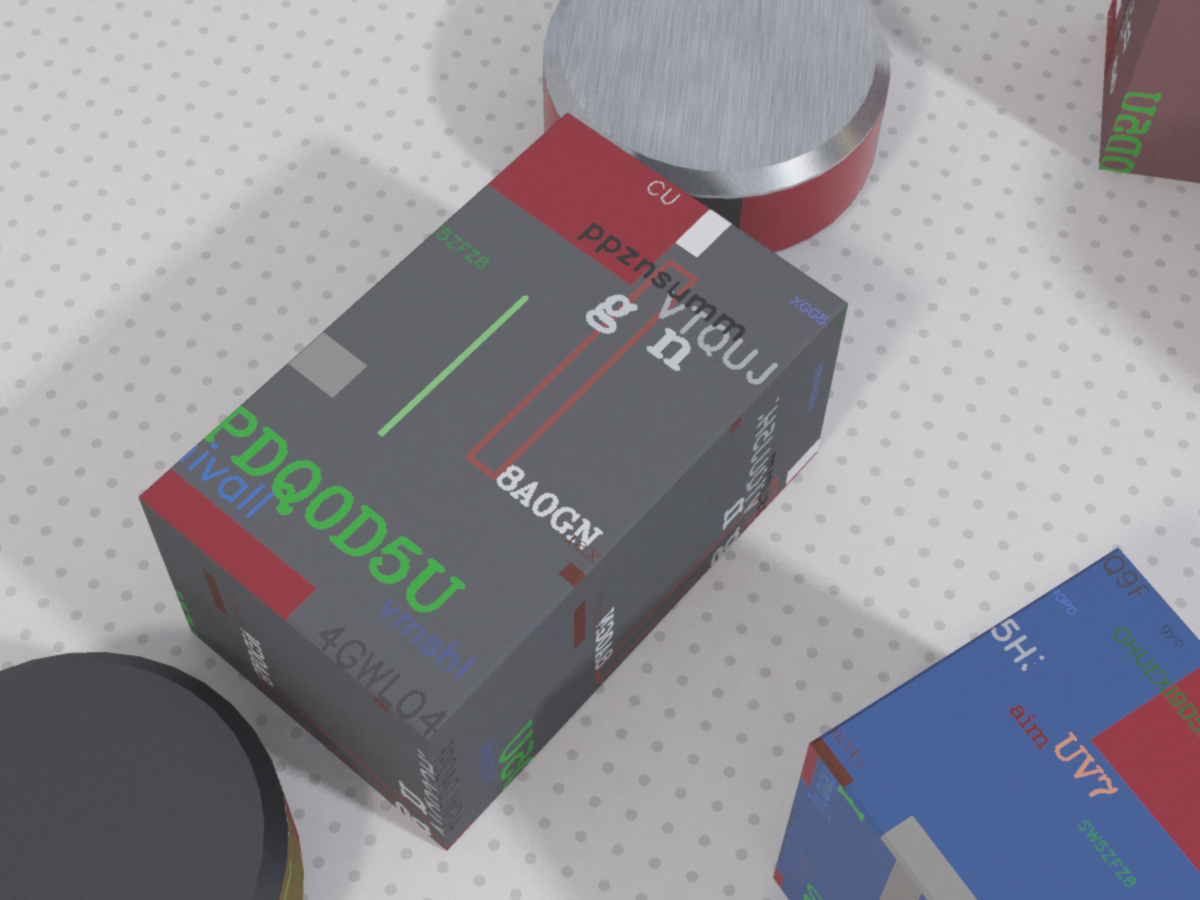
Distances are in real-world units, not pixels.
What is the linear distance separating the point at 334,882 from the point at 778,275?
15.6 centimetres

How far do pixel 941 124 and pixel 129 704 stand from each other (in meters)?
0.257

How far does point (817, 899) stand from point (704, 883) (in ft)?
0.099

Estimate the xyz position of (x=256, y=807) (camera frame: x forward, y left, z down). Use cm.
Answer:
(38.6, 6.7, 6.9)

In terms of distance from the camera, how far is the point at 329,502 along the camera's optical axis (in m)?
0.387

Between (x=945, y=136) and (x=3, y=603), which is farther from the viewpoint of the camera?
(x=945, y=136)

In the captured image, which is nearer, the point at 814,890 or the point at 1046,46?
the point at 814,890

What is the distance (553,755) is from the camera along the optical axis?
1.409ft

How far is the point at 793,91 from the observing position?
18.80 inches

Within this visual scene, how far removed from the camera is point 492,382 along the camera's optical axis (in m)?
0.402

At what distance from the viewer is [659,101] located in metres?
0.475

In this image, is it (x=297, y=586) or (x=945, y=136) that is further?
(x=945, y=136)

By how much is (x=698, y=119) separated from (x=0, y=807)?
0.724 ft

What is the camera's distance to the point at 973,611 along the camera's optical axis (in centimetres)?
44.8

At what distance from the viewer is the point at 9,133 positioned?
51.3cm

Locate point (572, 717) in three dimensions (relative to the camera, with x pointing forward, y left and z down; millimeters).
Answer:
(434, 6, 58)

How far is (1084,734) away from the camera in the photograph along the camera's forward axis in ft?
1.152
